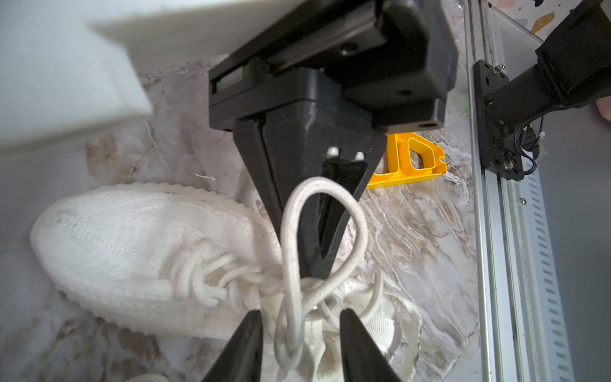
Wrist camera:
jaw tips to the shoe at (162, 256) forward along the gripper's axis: 3.7 cm.
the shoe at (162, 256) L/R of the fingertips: Left.
